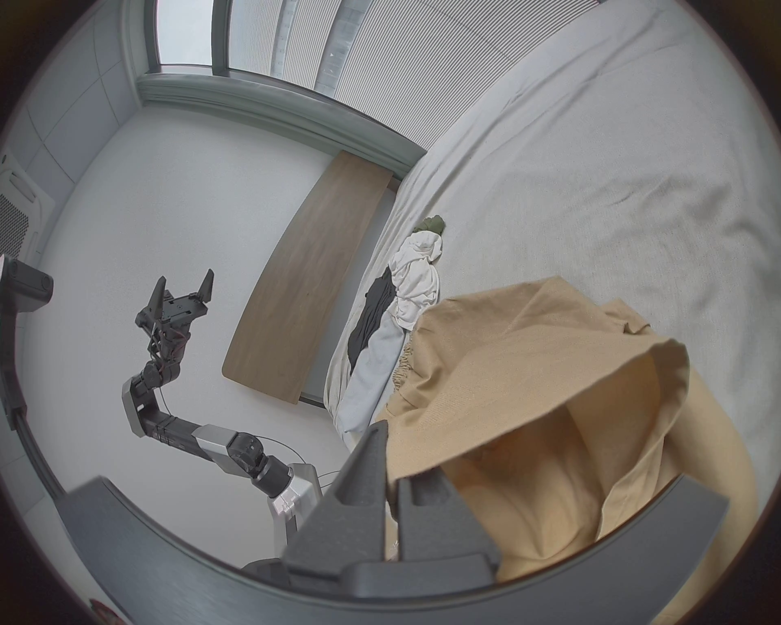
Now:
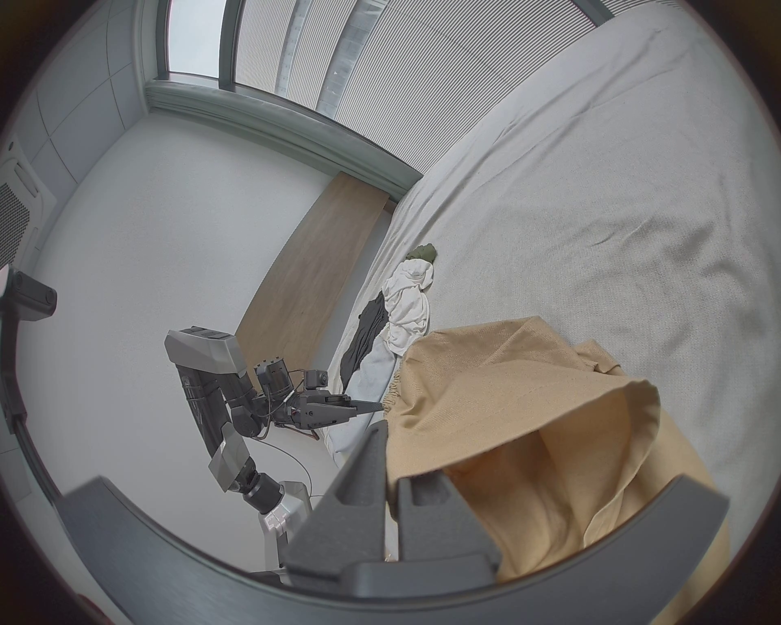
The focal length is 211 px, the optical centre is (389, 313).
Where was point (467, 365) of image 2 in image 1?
[484, 332]
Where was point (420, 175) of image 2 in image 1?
[424, 151]
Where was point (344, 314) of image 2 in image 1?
[350, 294]
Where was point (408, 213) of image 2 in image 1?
[413, 189]
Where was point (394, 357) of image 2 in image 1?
[403, 331]
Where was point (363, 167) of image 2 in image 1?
[364, 144]
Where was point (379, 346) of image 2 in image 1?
[387, 321]
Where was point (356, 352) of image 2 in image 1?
[364, 331]
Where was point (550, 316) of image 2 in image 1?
[572, 277]
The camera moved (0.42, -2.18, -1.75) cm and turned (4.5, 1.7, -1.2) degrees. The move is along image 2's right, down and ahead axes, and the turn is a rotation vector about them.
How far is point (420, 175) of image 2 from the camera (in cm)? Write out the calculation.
Same point in image 1: (424, 151)
Lens distortion: too large to triangulate
Estimated depth: about 116.7 cm
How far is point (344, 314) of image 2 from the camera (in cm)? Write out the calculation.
Same point in image 1: (350, 294)
Lens distortion: small
With the camera's turn undone = (350, 294) rotated by (-4.5, -1.7, 1.2) degrees = (344, 310)
Parallax in y = 310 - 314 = -4 px, too small to triangulate
Estimated depth: about 111.6 cm
